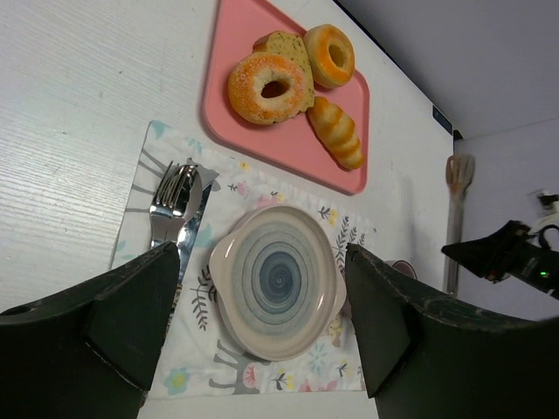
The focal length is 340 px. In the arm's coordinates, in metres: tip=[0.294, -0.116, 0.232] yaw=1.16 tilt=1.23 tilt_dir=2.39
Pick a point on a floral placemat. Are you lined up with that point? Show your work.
Floral placemat: at (287, 383)
Going straight down, the gripper lands at: (104, 268)
Offset right in the image ≈ 0.229 m
Offset up in the image ≈ -0.135 m
Image right, in the arm's axes = (cos(yaw), sin(yaw)) = (cos(1.16), sin(1.16)) = (0.399, 0.917)
Image up, in the arm's axes = (-sin(yaw), cos(yaw)) = (-0.917, 0.399)
Move = offset right * image right + offset up * image up = 0.229 * (0.399, 0.917) + (-0.135) * (-0.917, 0.399) = (0.215, 0.156) m
Goal = tip + move = (0.294, -0.116) + (0.215, 0.156) = (0.509, 0.040) m
Distance to move = sqrt(0.215^2 + 0.156^2) = 0.266 m
Lined up (within 0.02 m)? 0.266 >= 0.02, so no
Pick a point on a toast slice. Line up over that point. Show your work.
Toast slice: at (284, 45)
Going straight down, the gripper lands at: (104, 268)
Offset right in the image ≈ 0.185 m
Offset up in the image ≈ 0.301 m
Image right, in the arm's axes = (cos(yaw), sin(yaw)) = (cos(1.16), sin(1.16)) = (0.399, 0.917)
Image up, in the arm's axes = (-sin(yaw), cos(yaw)) = (-0.917, 0.399)
Move = offset right * image right + offset up * image up = 0.185 * (0.399, 0.917) + 0.301 * (-0.917, 0.399) = (-0.202, 0.290) m
Goal = tip + move = (0.294, -0.116) + (-0.202, 0.290) = (0.092, 0.174) m
Distance to move = sqrt((-0.202)^2 + 0.290^2) = 0.353 m
Lined up to begin with (within 0.02 m)? 0.353 >= 0.02, so no
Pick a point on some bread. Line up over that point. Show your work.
Bread: at (337, 130)
Going straight down, the gripper lands at: (104, 268)
Offset right in the image ≈ 0.284 m
Offset up in the image ≈ 0.207 m
Image right, in the arm's axes = (cos(yaw), sin(yaw)) = (cos(1.16), sin(1.16)) = (0.399, 0.917)
Image up, in the arm's axes = (-sin(yaw), cos(yaw)) = (-0.917, 0.399)
Move = offset right * image right + offset up * image up = 0.284 * (0.399, 0.917) + 0.207 * (-0.917, 0.399) = (-0.077, 0.343) m
Goal = tip + move = (0.294, -0.116) + (-0.077, 0.343) = (0.217, 0.227) m
Distance to move = sqrt((-0.077)^2 + 0.343^2) = 0.352 m
Lined up to begin with (within 0.02 m)? 0.352 >= 0.02, so no
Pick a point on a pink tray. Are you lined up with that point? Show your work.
Pink tray: at (219, 113)
Going straight down, the gripper lands at: (104, 268)
Offset right in the image ≈ 0.108 m
Offset up in the image ≈ 0.185 m
Image right, in the arm's axes = (cos(yaw), sin(yaw)) = (cos(1.16), sin(1.16)) = (0.399, 0.917)
Image up, in the arm's axes = (-sin(yaw), cos(yaw)) = (-0.917, 0.399)
Move = offset right * image right + offset up * image up = 0.108 * (0.399, 0.917) + 0.185 * (-0.917, 0.399) = (-0.127, 0.173) m
Goal = tip + move = (0.294, -0.116) + (-0.127, 0.173) = (0.167, 0.057) m
Distance to move = sqrt((-0.127)^2 + 0.173^2) = 0.215 m
Lined up (within 0.02 m)? 0.215 >= 0.02, so no
